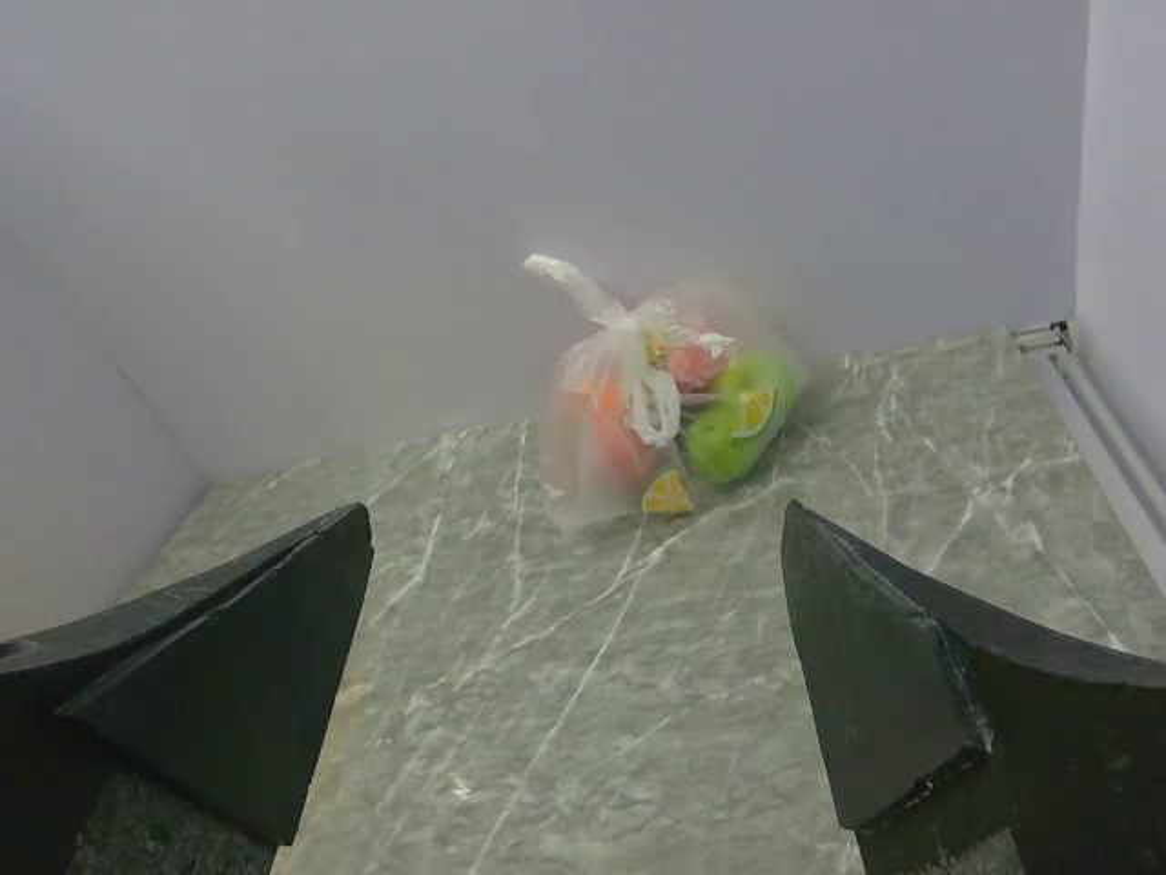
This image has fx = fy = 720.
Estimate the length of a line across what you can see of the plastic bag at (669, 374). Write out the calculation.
Actual size ≈ 22.6 cm
Edges: (663, 293), (681, 513)
Size in pixels = √((681 − 663)² + (513 − 293)²) = 221 px
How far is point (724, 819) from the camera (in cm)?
46.5
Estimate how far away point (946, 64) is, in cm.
62.5
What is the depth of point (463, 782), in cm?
55.0
